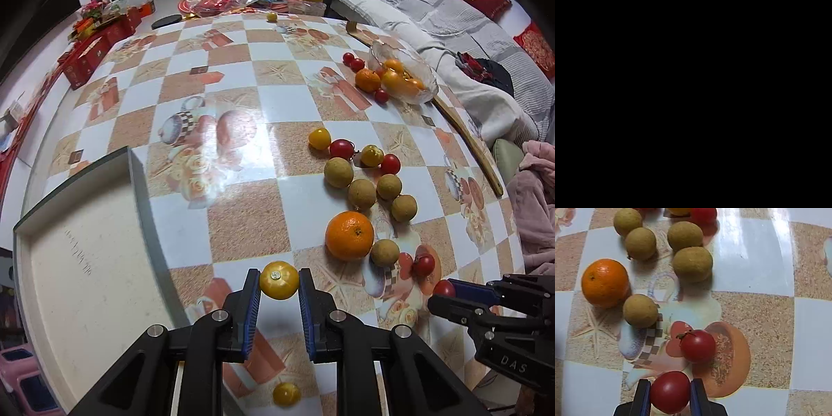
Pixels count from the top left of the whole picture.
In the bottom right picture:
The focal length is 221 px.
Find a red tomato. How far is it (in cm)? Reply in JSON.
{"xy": [670, 391], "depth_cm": 11.1}
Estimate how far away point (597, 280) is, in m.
0.153
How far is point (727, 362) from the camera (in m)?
0.151
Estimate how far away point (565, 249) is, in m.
0.209
